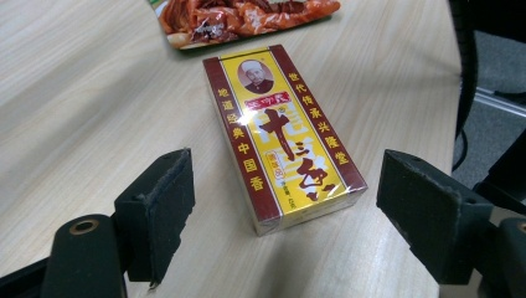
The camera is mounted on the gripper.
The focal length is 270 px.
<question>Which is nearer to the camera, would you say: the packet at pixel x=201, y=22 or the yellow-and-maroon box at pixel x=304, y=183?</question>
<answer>The yellow-and-maroon box.</answer>
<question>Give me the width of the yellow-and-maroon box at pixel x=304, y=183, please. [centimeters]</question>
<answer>I'd say 5.8 centimeters.</answer>
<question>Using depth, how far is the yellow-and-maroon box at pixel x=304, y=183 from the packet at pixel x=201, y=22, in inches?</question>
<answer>Approximately 6.8 inches.</answer>
